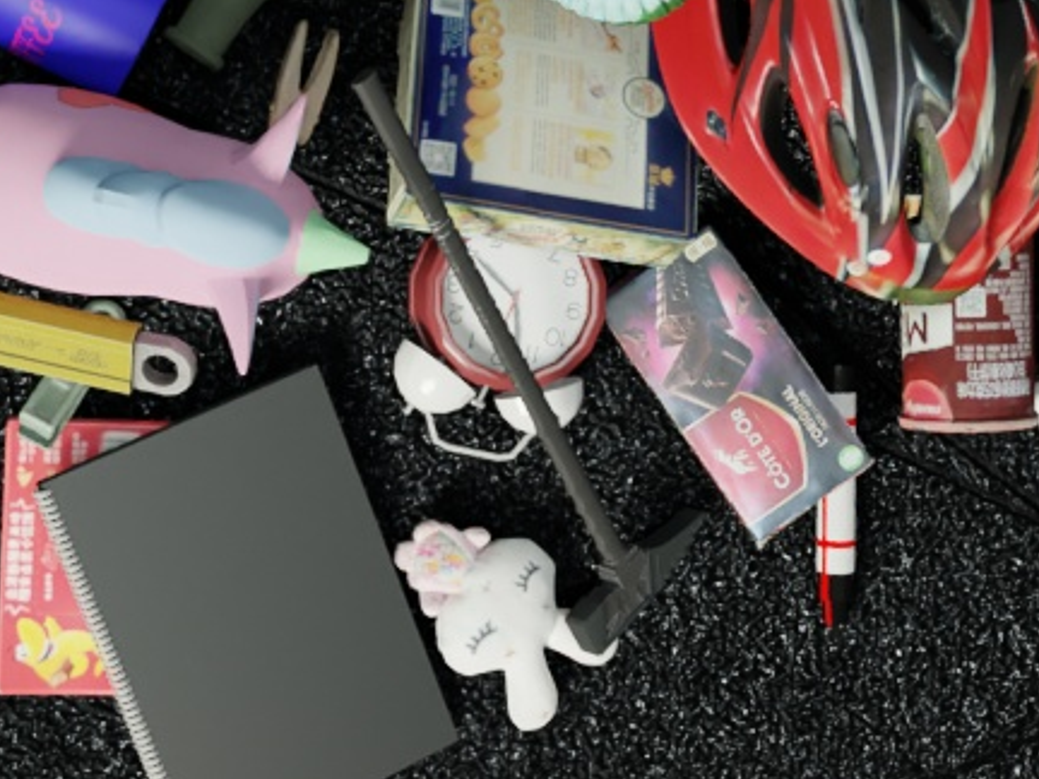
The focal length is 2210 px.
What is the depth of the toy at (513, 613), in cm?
110.7
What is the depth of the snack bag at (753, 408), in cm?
112.9
